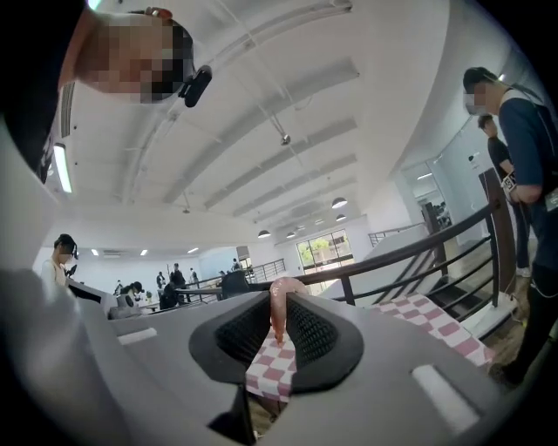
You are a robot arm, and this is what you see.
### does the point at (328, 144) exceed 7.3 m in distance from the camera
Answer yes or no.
no

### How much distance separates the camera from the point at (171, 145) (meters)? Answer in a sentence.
The range from the camera to the point at (171, 145) is 1.84 m.

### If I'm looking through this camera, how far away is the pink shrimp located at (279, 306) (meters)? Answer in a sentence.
The pink shrimp located at (279, 306) is at a depth of 0.10 m.

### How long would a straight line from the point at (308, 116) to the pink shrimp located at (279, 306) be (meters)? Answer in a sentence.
The estimated distance from the pink shrimp located at (279, 306) to the point at (308, 116) is 3.27 m.

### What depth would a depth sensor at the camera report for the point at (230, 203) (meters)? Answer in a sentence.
The distance from the camera to the point at (230, 203) is 4.73 m.

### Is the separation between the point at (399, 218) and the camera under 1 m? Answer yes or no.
no

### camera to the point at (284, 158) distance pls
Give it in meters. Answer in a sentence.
Along the camera's viewing axis, the point at (284, 158) is 3.23 m out.

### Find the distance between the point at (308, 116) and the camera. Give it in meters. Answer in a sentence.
The point at (308, 116) lies at roughly 2.26 m from the camera.

